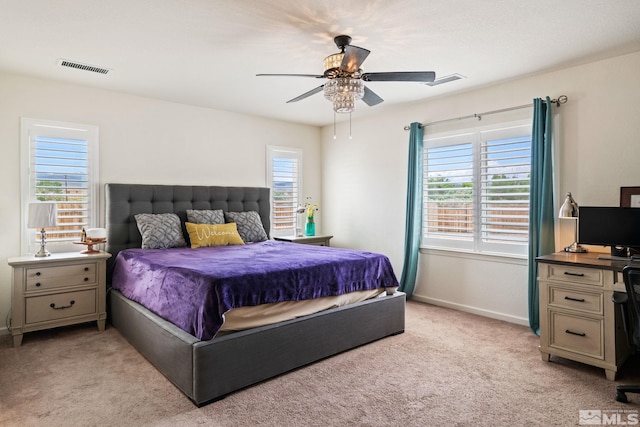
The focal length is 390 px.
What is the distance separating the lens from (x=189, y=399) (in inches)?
98.3

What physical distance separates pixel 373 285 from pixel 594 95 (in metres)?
2.64

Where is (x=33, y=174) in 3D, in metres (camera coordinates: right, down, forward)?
(-2.85, -0.39, 3.86)

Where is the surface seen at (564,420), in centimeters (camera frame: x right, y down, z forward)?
(142, 120, 225)

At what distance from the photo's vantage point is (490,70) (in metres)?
3.72

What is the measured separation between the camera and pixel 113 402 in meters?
2.46

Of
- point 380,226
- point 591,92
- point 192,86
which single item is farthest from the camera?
point 380,226

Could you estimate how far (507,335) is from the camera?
3703 millimetres

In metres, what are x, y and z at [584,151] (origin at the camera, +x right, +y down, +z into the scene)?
(2.44, -0.57, 3.57)

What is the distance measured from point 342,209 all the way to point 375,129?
1333 millimetres

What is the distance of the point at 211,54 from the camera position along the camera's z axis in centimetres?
329

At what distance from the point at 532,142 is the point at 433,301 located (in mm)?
2176

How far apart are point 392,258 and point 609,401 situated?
3035mm

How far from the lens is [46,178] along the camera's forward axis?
3.93 metres

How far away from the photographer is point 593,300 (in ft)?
9.29

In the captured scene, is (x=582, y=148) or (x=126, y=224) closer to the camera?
(x=582, y=148)

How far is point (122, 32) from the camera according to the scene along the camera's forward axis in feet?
9.35

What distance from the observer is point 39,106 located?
3.90 metres

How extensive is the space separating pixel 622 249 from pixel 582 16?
6.01 feet

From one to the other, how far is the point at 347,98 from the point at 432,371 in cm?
215

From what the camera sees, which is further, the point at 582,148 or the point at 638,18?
the point at 582,148

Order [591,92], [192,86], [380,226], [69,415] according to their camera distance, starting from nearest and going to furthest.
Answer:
[69,415], [591,92], [192,86], [380,226]
